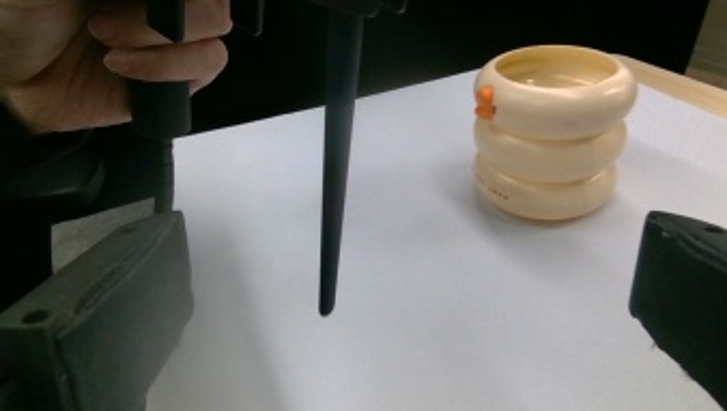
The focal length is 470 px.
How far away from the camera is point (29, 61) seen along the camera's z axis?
0.590 ft

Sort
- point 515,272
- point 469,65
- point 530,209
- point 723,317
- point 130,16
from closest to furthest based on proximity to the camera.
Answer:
point 723,317 < point 130,16 < point 515,272 < point 530,209 < point 469,65

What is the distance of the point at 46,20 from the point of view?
169 mm

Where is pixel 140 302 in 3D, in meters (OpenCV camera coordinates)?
(-0.035, 0.015, 0.073)

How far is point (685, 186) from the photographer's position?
34.1cm

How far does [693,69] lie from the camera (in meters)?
1.45

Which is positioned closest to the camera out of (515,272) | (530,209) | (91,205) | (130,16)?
(130,16)

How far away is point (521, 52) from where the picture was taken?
1.100 feet

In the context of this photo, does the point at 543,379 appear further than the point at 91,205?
No

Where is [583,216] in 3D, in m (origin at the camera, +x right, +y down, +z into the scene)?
(0.156, 0.008, 0.328)

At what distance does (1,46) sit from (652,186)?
395mm

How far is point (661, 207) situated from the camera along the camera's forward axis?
1.067 ft

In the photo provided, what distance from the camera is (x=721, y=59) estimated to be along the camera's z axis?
1378mm

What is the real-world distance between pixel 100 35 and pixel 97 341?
0.482 ft

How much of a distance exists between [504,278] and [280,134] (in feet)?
0.99

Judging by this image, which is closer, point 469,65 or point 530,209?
point 530,209

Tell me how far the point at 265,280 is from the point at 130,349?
0.25 metres

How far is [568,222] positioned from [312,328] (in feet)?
0.62

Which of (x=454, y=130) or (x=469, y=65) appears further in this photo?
(x=469, y=65)

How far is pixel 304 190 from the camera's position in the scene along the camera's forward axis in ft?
1.33

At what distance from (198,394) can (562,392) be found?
185 mm

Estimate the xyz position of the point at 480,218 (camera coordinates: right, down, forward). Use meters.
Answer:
(0.086, 0.009, 0.341)

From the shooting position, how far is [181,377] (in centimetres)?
26.1
